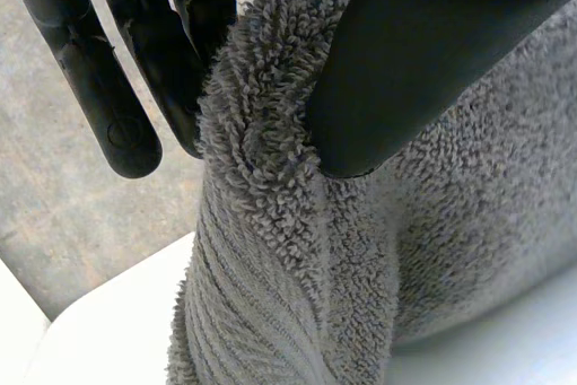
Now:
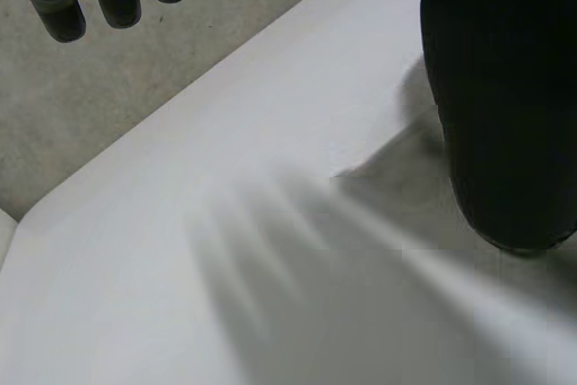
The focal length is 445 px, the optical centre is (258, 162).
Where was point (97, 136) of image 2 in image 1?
[142, 243]
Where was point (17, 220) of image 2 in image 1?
[51, 319]
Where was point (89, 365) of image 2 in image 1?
out of view
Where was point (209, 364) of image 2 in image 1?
out of view
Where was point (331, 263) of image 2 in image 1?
out of view
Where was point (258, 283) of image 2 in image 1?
out of view
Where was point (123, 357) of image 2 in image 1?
out of view
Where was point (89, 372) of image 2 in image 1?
out of view
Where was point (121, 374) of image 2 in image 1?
out of view
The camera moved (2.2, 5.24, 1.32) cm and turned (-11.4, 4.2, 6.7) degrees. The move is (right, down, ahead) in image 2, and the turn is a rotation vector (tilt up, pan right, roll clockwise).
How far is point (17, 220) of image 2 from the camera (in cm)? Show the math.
In image 1: (51, 319)
Lens distortion: small
Corrected for the turn = (51, 319) rotated by (11.4, -4.2, -6.7) degrees = (37, 253)
Shift in y = 253 - 220 = 33 px
Pixels from centre = 253 - 162 = 91 px
Depth = (focal length * move down - pixels from centre * move ahead) / shift = (445 * 5.24 - 91 * 1.32) / 33 = (2331.8 - 120.12) / 33 = 2211.68 / 33 = 67.0 cm
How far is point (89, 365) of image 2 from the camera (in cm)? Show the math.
In image 1: out of view, so can't triangulate
Depth by eye ≈ 27.1 cm
